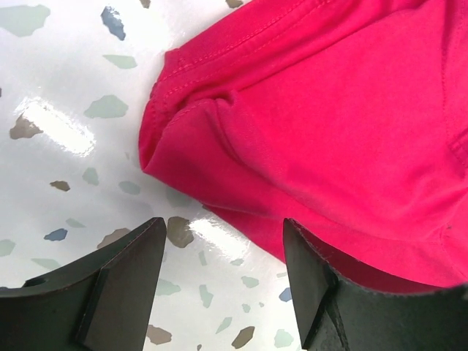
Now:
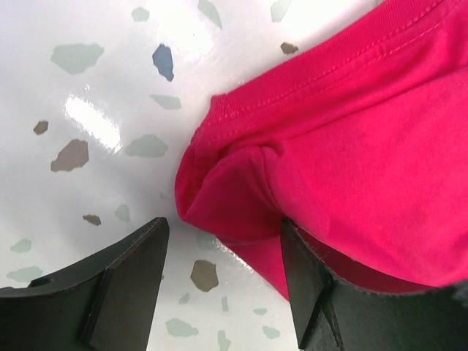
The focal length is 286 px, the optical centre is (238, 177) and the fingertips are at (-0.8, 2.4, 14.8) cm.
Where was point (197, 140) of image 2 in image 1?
[156, 96]
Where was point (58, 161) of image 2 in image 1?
[16, 129]
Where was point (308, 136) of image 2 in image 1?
[262, 85]
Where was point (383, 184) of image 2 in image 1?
[335, 127]
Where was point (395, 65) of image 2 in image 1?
[334, 13]
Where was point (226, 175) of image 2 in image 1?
[184, 128]
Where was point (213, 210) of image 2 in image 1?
[178, 163]
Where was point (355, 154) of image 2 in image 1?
[307, 100]
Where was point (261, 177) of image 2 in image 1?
[217, 128]
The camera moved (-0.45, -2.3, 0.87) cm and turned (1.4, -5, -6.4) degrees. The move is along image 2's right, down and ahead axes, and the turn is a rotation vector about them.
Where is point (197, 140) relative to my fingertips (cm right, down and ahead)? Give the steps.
Match in image 1: (156, 96)
Lens distortion: small
Corrected for the turn = (156, 96) rotated by (-1.4, 5, 6.4) degrees = (192, 98)
Disparity in y = 98 - 140 = -42 px
Pixels from centre = 98 - 177 = -79 px
Depth = (focal length * move down - pixels from centre * move ahead) / disparity = (286 * (-2.3) - (-79) * 0.87) / (-42) = (-657.8 - (-68.73)) / (-42) = -589.07 / (-42) = 14.0 cm
Right of the camera = (x - centre x) * depth / focal length = (197 - 238) * 14.0 / 286 = -2.0 cm
Down from the camera = (y - centre y) * depth / focal length = (140 - 177) * 14.0 / 286 = -1.8 cm
Offset = (right, down, depth) - fingertips = (-2.0, -1.8, 14.0) - (-0.8, 2.4, 14.8) = (-1.2, -4.2, -0.8) cm
If I closed now, would that point be between the fingertips? no
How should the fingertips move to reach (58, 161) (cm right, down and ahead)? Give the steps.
Match in image 1: (16, 129)
Lens distortion: small
Corrected for the turn = (16, 129) rotated by (-1.4, 5, 6.4) degrees = (60, 117)
Disparity in y = 117 - 161 = -44 px
Pixels from centre = 117 - 177 = -60 px
Depth = (focal length * move down - pixels from centre * move ahead) / disparity = (286 * (-2.3) - (-60) * 0.87) / (-44) = (-657.8 - (-52.2)) / (-44) = -605.6 / (-44) = 13.8 cm
Right of the camera = (x - centre x) * depth / focal length = (58 - 238) * 13.8 / 286 = -8.7 cm
Down from the camera = (y - centre y) * depth / focal length = (161 - 177) * 13.8 / 286 = -0.8 cm
Offset = (right, down, depth) - fingertips = (-8.7, -0.8, 13.8) - (-0.8, 2.4, 14.8) = (-7.9, -3.2, -1.0) cm
If I closed now, would that point be between the fingertips? no
